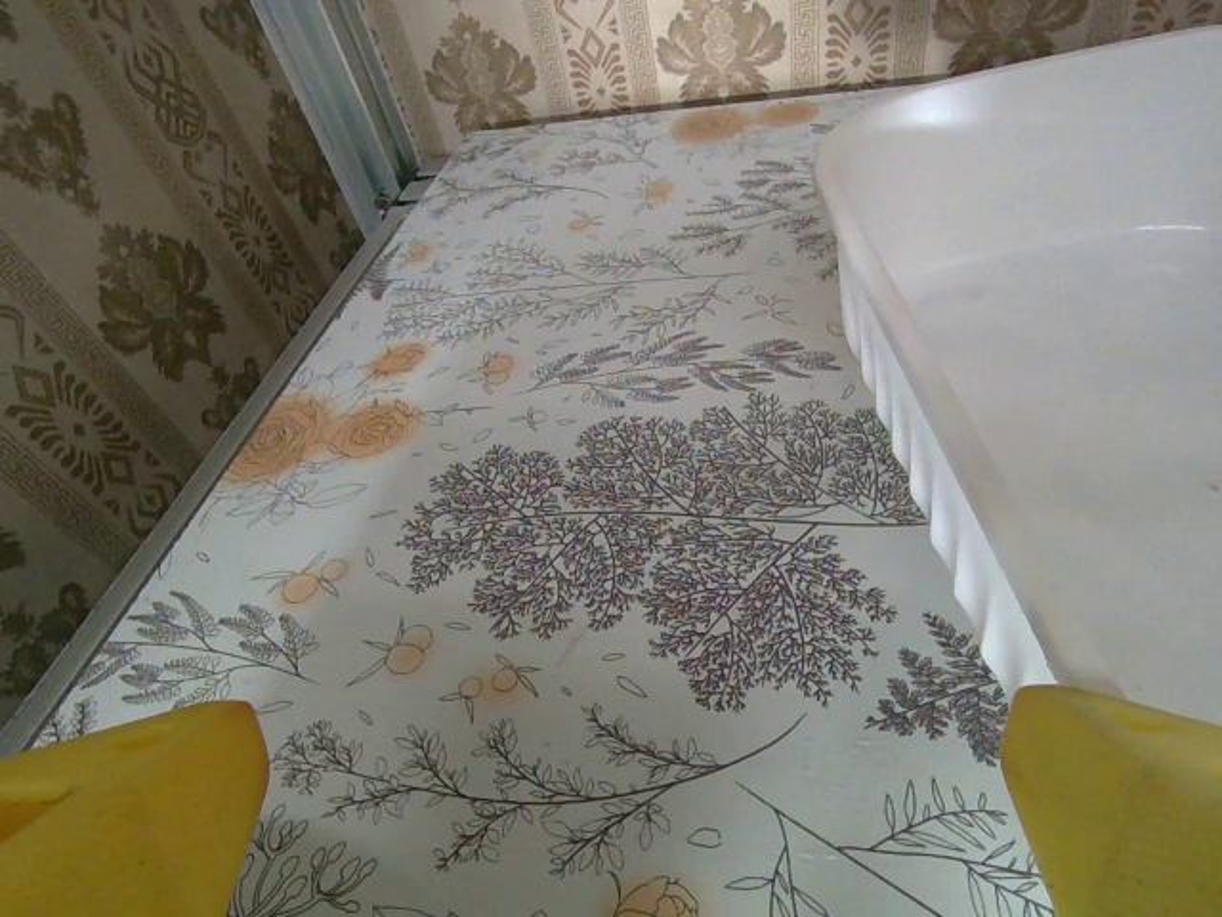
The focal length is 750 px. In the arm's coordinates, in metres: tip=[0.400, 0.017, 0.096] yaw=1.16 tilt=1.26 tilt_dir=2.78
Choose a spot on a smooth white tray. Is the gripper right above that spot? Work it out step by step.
Smooth white tray: at (1024, 211)
Going straight down, the gripper lands at: (699, 911)
Error right in the picture ≈ 0.129 m
Error up in the picture ≈ 0.192 m
Picture right, in the arm's axes = (cos(yaw), sin(yaw)) = (cos(1.16), sin(1.16)) = (0.399, 0.917)
Picture up, in the arm's axes = (-sin(yaw), cos(yaw)) = (-0.917, 0.399)
Move = error right · picture right + error up · picture up = 0.129 · (0.399, 0.917) + 0.192 · (-0.917, 0.399) = (-0.125, 0.195) m
New position = tip + move = (0.400, 0.017) + (-0.125, 0.195) = (0.275, 0.212) m
Length of the move = √((-0.125)² + 0.195²) = 0.232 m
Lined up (within 0.02 m)? 0.232 ≥ 0.02, so no
